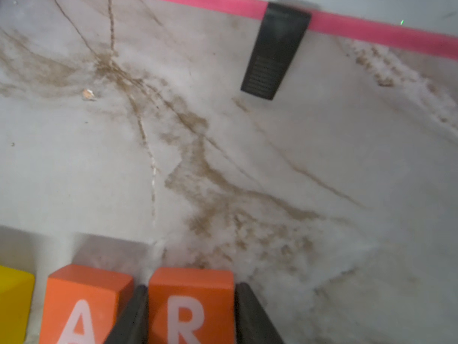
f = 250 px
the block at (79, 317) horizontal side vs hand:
left
